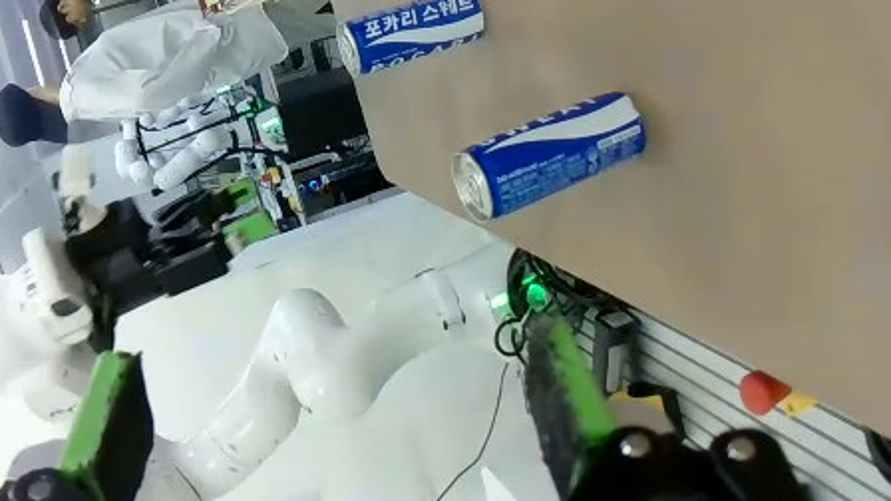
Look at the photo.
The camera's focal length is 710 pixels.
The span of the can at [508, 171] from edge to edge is 5 centimeters.
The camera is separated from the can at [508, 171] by 45 centimeters.
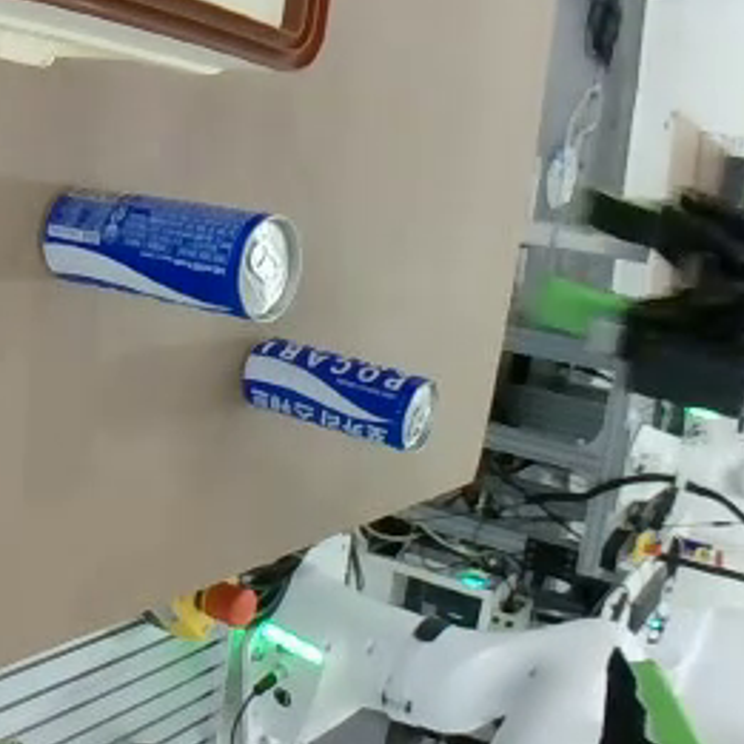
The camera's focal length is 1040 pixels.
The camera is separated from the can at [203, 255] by 48 centimeters.
